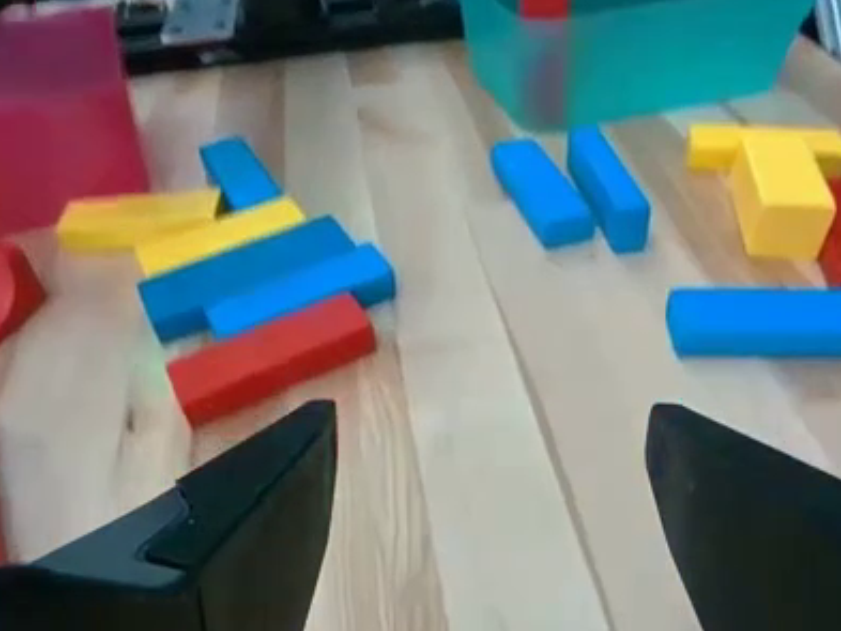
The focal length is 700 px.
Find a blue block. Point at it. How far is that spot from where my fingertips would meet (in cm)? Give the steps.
Where the fingertips would meet: pixel (496, 431), depth: about 11.0 cm
Blue block: pixel (728, 321), depth: about 25.8 cm
Forward = object depth - fingertip depth = 25.8 - 11.0 = 14.8 cm
Right of the fingertips: about 10.0 cm
Down from the fingertips: about -1.5 cm
Straight-line distance = sqrt(forward^2 + right^2 + down^2) = sqrt(14.8^2 + 10.0^2 + (-1.5)^2) = 17.9 cm
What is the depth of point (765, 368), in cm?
25.8
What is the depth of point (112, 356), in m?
0.281
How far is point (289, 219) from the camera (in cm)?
32.2
